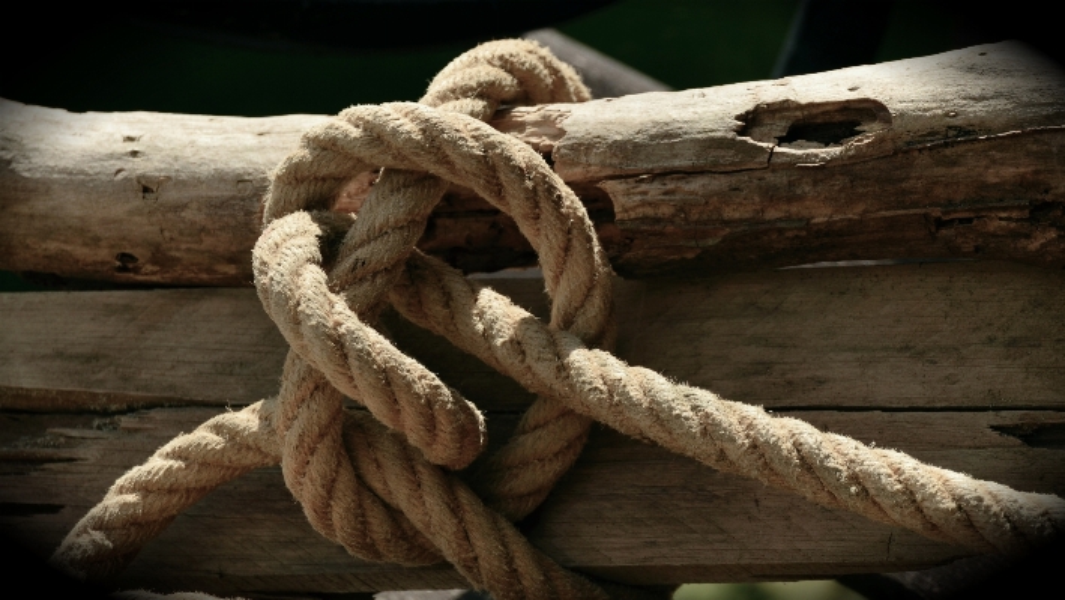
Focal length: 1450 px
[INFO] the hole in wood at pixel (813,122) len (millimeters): 60
